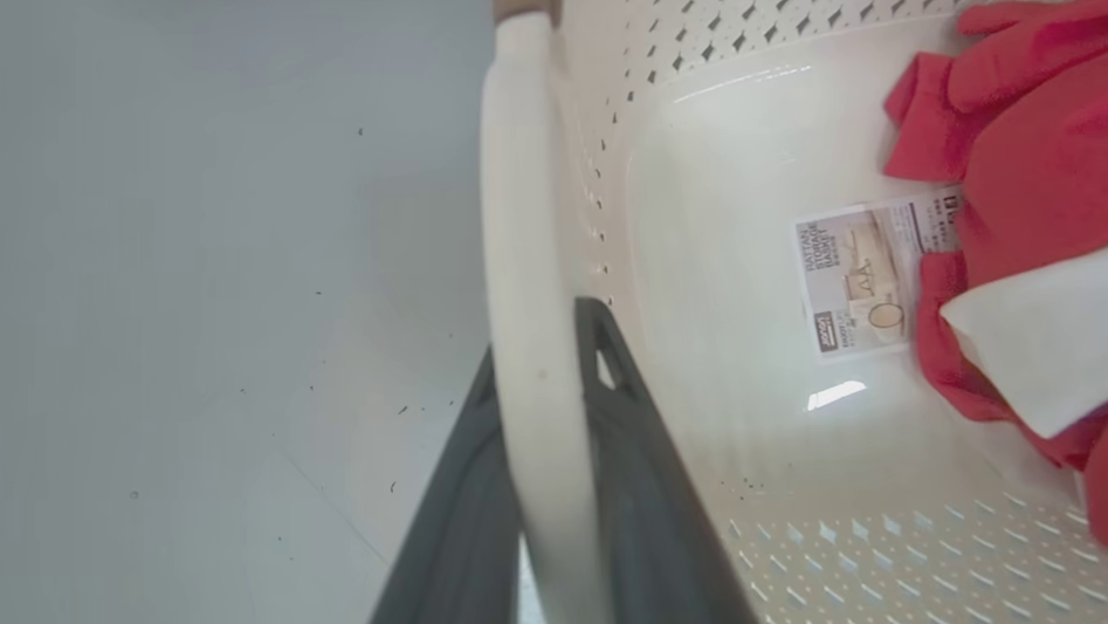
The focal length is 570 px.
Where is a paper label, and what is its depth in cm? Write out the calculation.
Pixel: (864, 242)
Edges: (874, 204), (903, 344)
Apparent size = sqrt((903 - 874)**2 + (344 - 204)**2) = 143 px
True size ~ 5.5 cm
Distance = focal length * true size / apparent size = 570 * 5.5 / 143 = 21.9 cm
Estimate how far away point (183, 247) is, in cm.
22.2
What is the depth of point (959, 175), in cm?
20.7
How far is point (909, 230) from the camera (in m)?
0.217
